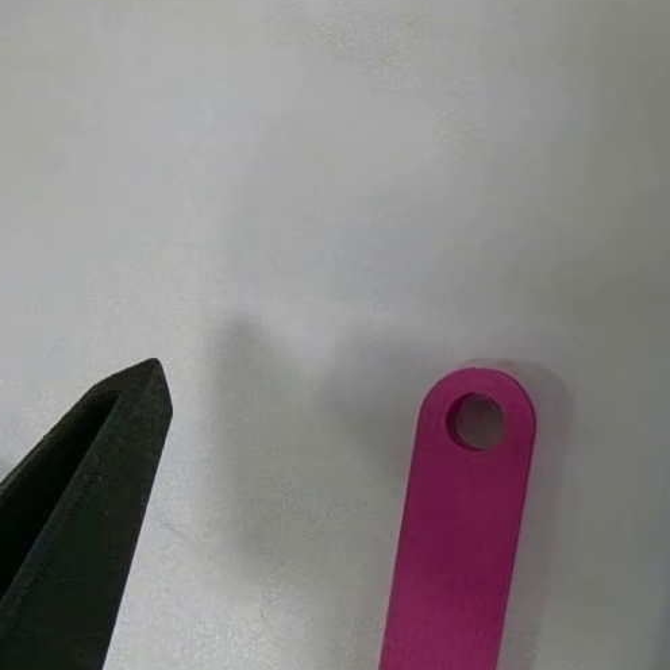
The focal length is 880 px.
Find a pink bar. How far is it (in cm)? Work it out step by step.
Pixel: (465, 481)
Endpoints: (386, 622), (499, 640)
Apparent size = √((499 − 386)² + (640 − 622)²) = 114 px
True size ≈ 1.8 cm
Distance from the camera = focal length × true size / apparent size = 880 × 1.8 / 114 = 13.9 cm
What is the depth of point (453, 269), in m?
0.144
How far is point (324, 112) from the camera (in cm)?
14.7
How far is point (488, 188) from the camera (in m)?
0.143
